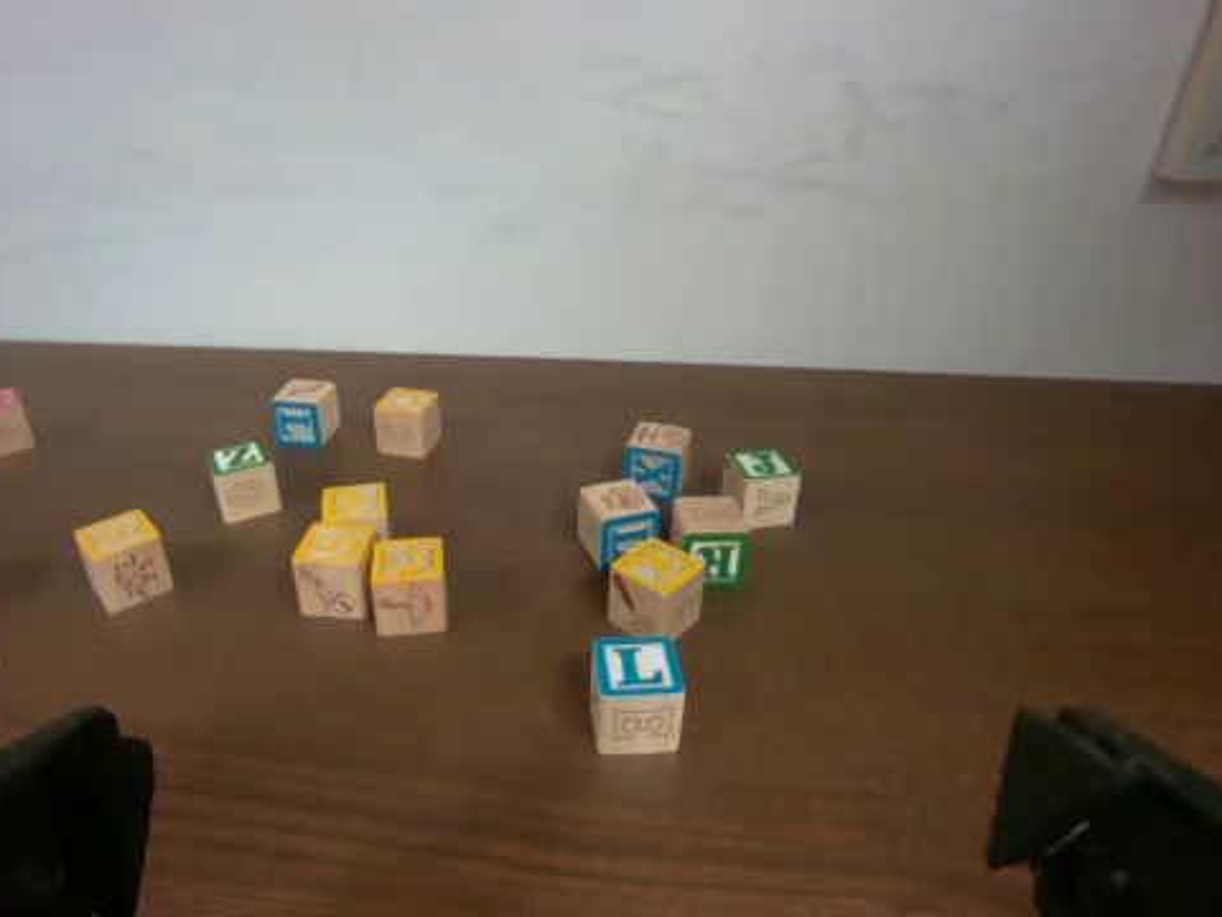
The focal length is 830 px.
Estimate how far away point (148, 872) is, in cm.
26.5
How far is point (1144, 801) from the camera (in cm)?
6.8
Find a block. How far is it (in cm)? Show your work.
Location: (637, 683)
Opposite edges: (637, 638), (637, 752)
Size in the image = 752 - 638 = 114 px
Actual size ≈ 4.2 cm
Distance = focal length × actual size / size in the image = 830 × 4.2 / 114 = 30.6 cm
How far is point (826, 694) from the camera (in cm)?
33.3
